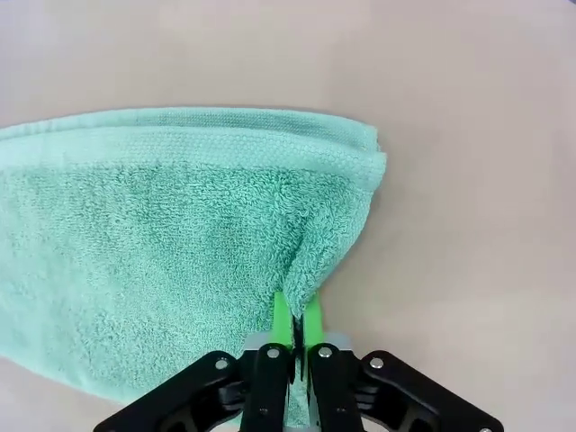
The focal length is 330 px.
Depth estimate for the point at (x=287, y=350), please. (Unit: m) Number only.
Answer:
0.103
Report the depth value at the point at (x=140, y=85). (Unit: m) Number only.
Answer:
0.137
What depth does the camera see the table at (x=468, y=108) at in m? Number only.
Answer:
0.132
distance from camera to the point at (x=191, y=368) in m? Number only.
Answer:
0.091
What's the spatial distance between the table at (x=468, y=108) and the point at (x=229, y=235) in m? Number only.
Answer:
0.126
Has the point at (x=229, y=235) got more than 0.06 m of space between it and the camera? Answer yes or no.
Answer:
Yes
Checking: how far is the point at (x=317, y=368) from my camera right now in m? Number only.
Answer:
0.094
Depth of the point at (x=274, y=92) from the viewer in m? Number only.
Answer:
0.136
